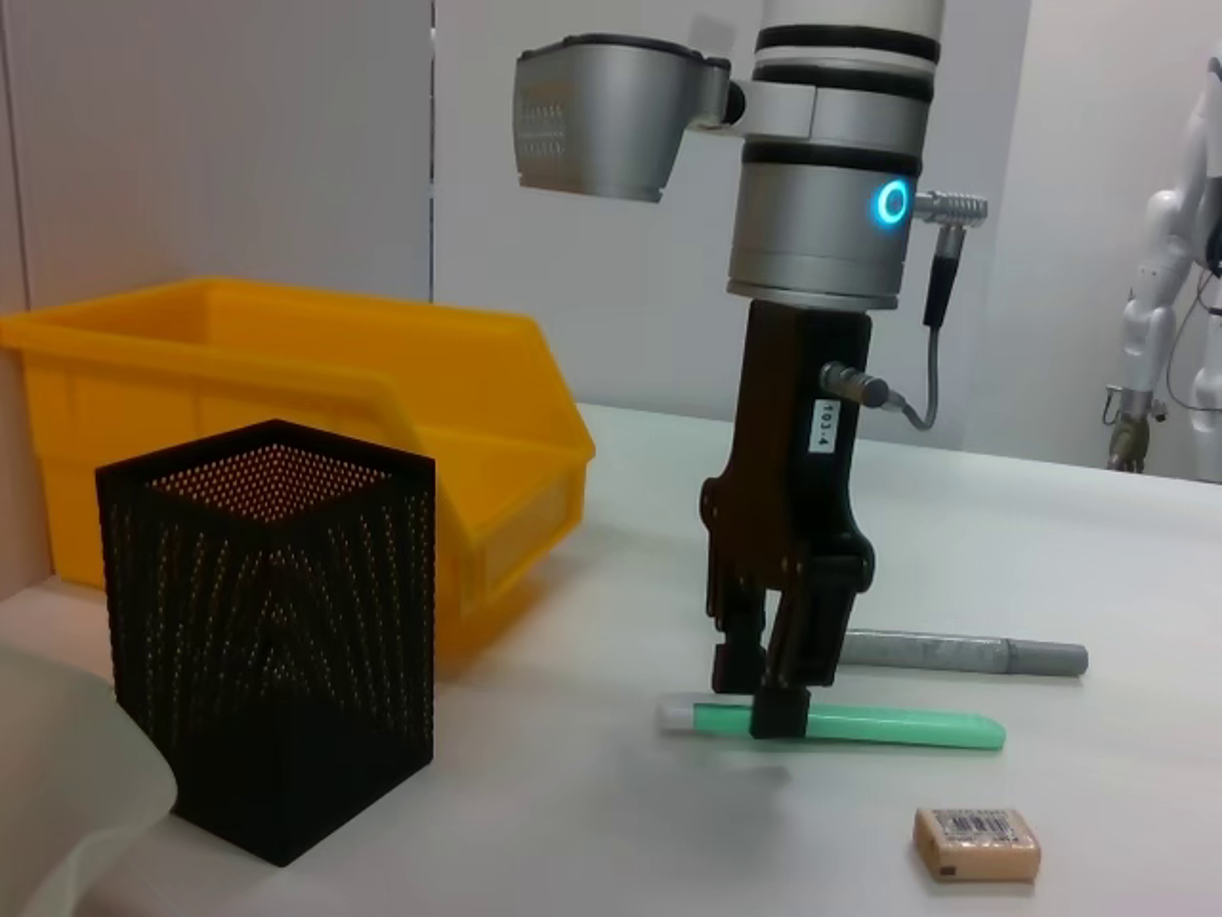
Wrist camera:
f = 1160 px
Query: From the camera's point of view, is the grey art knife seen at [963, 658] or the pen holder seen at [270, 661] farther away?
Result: Checking the pen holder seen at [270, 661] against the grey art knife seen at [963, 658], the farther from the camera turns out to be the grey art knife.
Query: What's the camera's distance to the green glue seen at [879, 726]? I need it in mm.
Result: The camera sees the green glue seen at [879, 726] at a depth of 423 mm.
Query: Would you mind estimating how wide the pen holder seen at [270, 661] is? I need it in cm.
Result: The real-world width of the pen holder seen at [270, 661] is close to 9.8 cm.
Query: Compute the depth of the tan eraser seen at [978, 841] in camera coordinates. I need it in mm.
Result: The tan eraser seen at [978, 841] appears at a camera distance of 354 mm.
